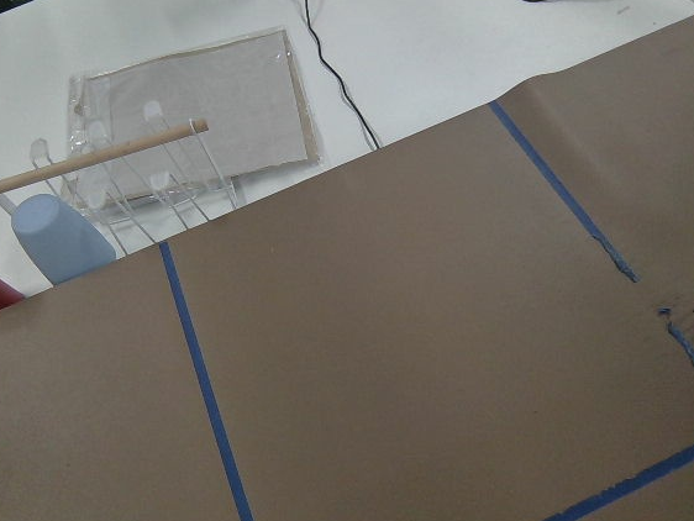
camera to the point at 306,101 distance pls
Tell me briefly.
Around 83.0 cm.

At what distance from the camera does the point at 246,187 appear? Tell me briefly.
Roughly 76.8 cm.

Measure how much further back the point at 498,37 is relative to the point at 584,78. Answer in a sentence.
I'd say 18.8 cm.

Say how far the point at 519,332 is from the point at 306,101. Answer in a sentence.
My estimate is 47.4 cm.

